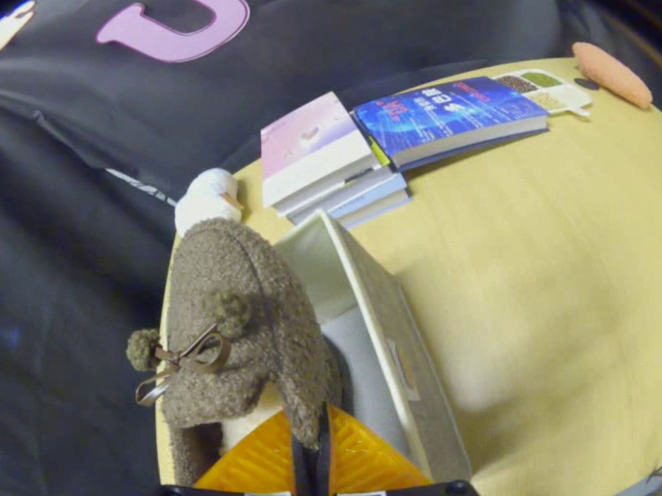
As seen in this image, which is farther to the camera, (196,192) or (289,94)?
(289,94)

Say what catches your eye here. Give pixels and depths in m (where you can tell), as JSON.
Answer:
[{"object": "white storage box", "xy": [396, 339]}, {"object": "yellow wooden table", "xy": [570, 282], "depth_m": 0.255}, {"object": "blue book", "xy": [454, 111], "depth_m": 0.391}, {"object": "small compartment tray", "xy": [548, 88]}, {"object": "brown fuzzy shoe", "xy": [241, 319]}, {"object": "brown fuzz", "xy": [187, 452]}]

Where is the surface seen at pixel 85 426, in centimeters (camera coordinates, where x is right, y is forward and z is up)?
(-56.3, 41.9, -43.7)

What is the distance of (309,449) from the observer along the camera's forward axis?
0.307 feet

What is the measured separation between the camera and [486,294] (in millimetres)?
304

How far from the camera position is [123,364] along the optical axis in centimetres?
59.5

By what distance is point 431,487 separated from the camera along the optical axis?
0.057 m

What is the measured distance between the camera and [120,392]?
0.551 m

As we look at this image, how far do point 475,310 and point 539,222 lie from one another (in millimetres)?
147

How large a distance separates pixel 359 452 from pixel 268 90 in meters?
0.810

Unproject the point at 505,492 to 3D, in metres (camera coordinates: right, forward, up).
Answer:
(0.179, 0.168, -0.257)

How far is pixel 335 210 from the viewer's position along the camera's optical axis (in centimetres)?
42.5

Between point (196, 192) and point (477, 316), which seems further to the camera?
point (196, 192)

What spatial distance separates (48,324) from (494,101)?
98.0 centimetres

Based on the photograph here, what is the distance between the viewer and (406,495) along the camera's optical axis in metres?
0.055

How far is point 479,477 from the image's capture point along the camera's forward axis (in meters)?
0.195

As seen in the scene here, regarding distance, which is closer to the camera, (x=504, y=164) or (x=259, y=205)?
(x=504, y=164)

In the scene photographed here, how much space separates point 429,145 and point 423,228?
0.127 meters
